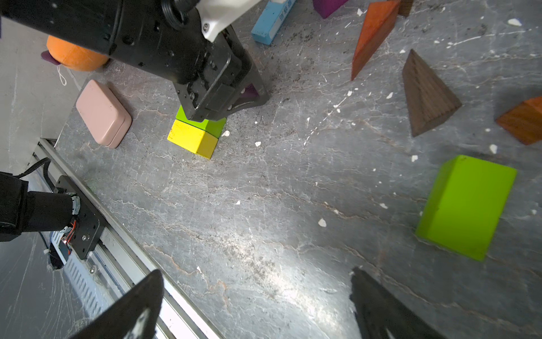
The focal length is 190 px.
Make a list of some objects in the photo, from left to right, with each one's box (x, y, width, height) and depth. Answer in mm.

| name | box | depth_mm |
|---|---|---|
| pink case | [76, 80, 56, 69] | 334 |
| orange wooden block | [351, 0, 49, 80] | 177 |
| brown wooden pyramid block | [402, 49, 60, 88] | 147 |
| green block | [416, 155, 101, 106] | 128 |

